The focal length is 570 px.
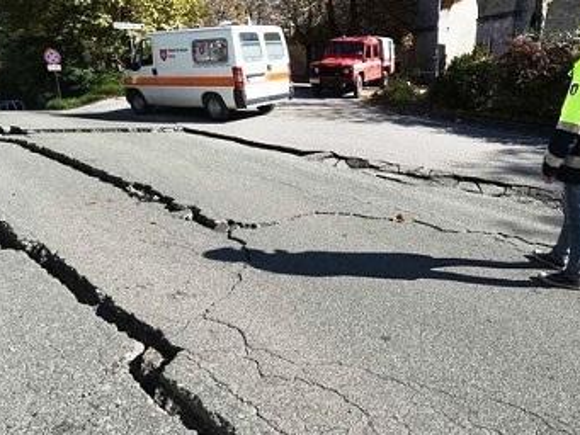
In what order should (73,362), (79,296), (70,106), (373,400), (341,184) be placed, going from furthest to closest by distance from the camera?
(70,106)
(341,184)
(79,296)
(73,362)
(373,400)

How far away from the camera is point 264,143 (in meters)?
10.2

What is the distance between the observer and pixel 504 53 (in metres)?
12.2

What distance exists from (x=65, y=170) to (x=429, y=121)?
8.13m

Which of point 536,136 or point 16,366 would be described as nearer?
point 16,366

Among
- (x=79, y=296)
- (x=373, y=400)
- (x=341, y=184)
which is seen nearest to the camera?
(x=373, y=400)

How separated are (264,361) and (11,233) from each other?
3.34 metres

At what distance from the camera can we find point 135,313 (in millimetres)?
3715

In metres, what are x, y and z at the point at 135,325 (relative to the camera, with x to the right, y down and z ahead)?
(-0.92, 0.65, 3.59)

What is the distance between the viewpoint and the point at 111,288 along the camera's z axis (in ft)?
13.5

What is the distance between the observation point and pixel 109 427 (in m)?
2.67

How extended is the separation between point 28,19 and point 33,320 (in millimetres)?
26483

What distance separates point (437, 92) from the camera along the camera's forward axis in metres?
14.1

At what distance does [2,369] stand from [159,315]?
862 millimetres

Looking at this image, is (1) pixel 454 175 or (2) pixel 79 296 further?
(1) pixel 454 175

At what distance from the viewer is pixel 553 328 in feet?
10.7

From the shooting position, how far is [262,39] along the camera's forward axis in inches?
542

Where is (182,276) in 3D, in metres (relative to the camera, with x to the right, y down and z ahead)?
(-0.77, 0.43, 4.33)

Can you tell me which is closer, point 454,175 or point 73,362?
point 73,362

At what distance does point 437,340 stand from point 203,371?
1.31 meters

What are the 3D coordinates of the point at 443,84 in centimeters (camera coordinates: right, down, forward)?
(384, -334, 1393)

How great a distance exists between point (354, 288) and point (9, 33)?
30823 mm

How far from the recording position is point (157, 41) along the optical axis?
595 inches
